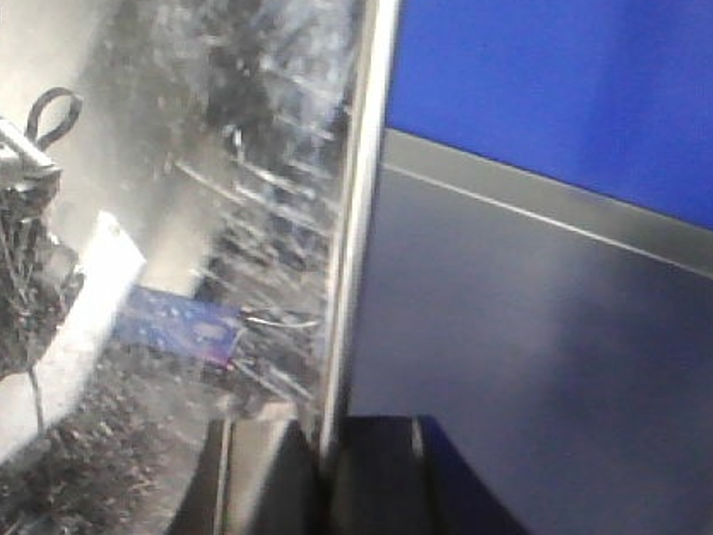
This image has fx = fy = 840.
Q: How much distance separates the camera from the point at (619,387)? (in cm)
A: 28.6
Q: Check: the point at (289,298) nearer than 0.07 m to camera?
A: nope
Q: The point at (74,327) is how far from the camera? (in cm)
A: 18.0
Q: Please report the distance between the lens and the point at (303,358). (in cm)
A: 11.4
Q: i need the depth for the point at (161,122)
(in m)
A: 0.145
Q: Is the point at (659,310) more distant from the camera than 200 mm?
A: yep
